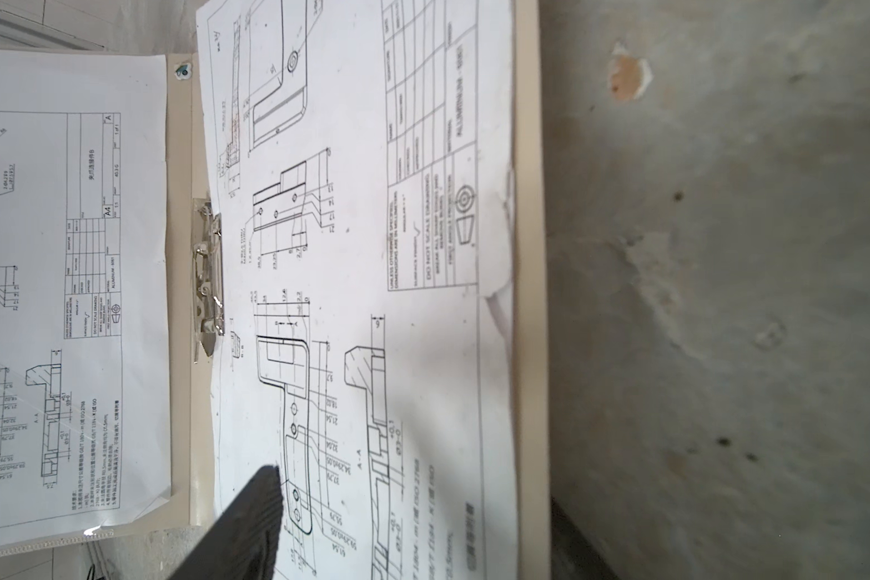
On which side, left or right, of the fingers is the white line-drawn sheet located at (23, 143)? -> Left, judging by the image.
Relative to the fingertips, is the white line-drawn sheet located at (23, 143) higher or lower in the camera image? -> In the camera image, the white line-drawn sheet located at (23, 143) appears higher than the fingertips.
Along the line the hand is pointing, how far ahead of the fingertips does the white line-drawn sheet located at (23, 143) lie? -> 18.0 centimeters along the approach axis.
